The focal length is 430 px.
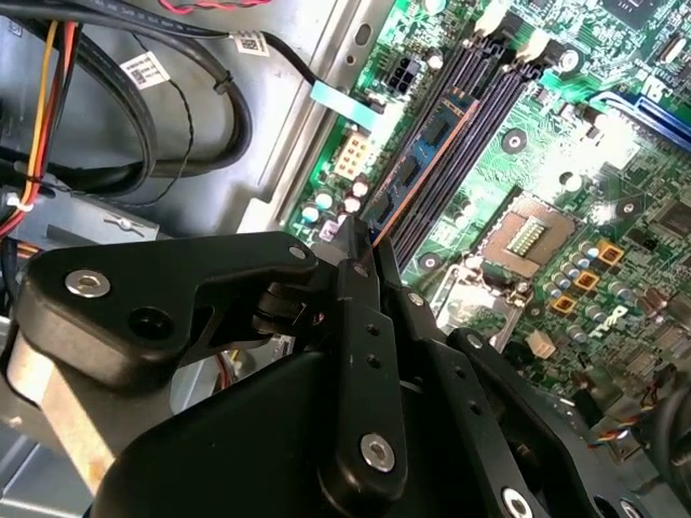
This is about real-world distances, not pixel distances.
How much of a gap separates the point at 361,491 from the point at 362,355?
28 mm

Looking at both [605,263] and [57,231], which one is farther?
[605,263]

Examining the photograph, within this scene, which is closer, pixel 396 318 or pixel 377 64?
pixel 396 318

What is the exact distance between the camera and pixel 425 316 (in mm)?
120

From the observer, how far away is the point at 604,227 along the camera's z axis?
22.8 cm

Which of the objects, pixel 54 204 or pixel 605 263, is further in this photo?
pixel 605 263

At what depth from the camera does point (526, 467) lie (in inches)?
3.59

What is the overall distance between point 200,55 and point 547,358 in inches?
10.31

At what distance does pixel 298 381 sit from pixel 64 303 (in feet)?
0.13

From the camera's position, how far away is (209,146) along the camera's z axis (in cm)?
21.9

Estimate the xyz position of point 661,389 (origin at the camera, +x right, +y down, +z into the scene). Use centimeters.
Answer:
(18.8, 7.8, 25.1)

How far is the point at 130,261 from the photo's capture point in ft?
0.25

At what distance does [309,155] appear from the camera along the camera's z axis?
8.52 inches

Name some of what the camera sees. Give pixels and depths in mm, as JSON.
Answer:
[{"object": "ram", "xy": [416, 166], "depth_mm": 173}]

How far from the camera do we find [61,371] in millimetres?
63

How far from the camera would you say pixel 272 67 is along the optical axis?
202mm

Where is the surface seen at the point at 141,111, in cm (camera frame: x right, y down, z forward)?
(-8.5, -6.2, 17.9)

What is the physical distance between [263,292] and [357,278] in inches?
1.08
